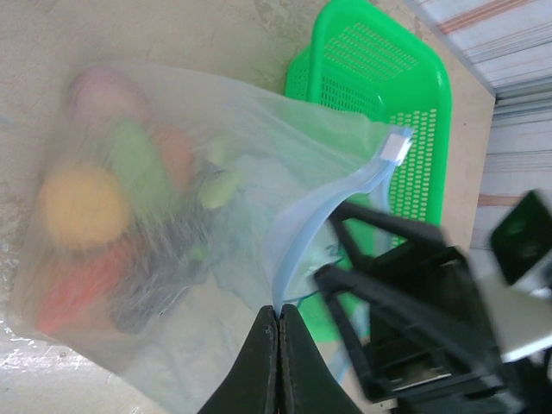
Estimate the distance from the camera to the spot at pixel x=30, y=374. In cm, please. Answer in JSON.
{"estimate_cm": 29.0}
The spot at pixel x=487, y=322 is how far from the camera? In cm, please. Answer in JSON.
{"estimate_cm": 17.2}
For this image, is the spot at pixel x=387, y=350 less than 30 cm away from the camera? Answer in JSON.
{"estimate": true}
How much distance separates the camera from the spot at pixel x=361, y=290? In cm, please. Answer in JSON.
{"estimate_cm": 15.9}
Depth of the spot at pixel x=13, y=269 from the viewer? In cm, please. Answer in JSON.
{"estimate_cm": 27.9}
How much farther into the scene does the spot at pixel x=499, y=140 lie than the spot at pixel x=423, y=163? In cm, please. Answer in JSON.
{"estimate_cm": 32.0}
Estimate, in the real 3D scene, the distance from the spot at pixel x=423, y=163 to the spot at pixel x=487, y=322. In cm, please. Answer in JSON.
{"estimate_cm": 36.7}
